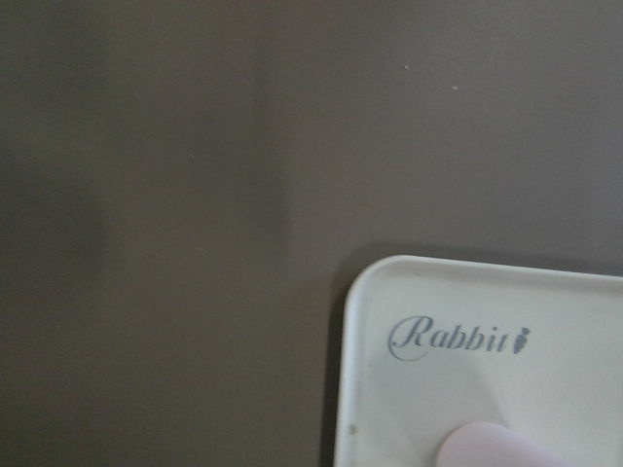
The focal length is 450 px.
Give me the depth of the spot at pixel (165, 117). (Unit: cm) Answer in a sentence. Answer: In camera coordinates, the spot at pixel (165, 117) has a depth of 25.8 centimetres.
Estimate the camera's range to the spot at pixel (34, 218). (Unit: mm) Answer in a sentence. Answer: The spot at pixel (34, 218) is at a depth of 253 millimetres.
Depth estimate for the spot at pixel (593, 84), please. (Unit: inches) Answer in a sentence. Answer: The spot at pixel (593, 84) lies at roughly 11.1 inches from the camera.
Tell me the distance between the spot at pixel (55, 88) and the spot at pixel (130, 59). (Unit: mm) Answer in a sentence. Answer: The straight-line distance between the spot at pixel (55, 88) and the spot at pixel (130, 59) is 44 millimetres.
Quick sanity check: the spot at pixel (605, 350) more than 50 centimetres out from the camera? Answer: No.
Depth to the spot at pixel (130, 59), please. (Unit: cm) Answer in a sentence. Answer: The spot at pixel (130, 59) sits 25.5 centimetres from the camera.
